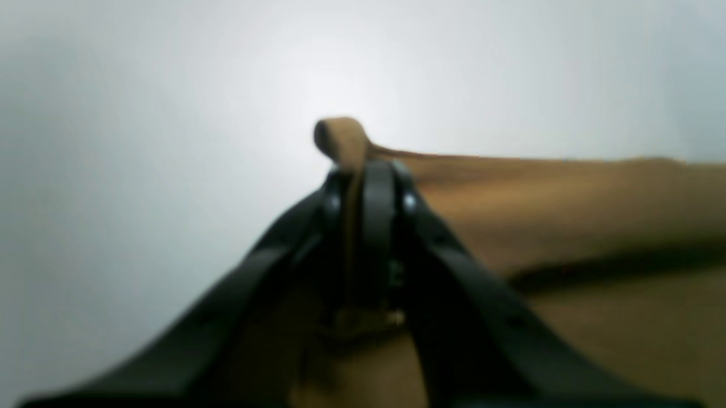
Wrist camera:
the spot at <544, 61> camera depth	8.0in
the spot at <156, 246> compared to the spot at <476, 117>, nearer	The spot at <156, 246>
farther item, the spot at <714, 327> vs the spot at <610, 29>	The spot at <610, 29>
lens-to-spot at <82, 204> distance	6.1in
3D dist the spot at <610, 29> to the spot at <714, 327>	6.9in
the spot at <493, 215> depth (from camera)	6.3in
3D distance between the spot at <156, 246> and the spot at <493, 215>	6.0in
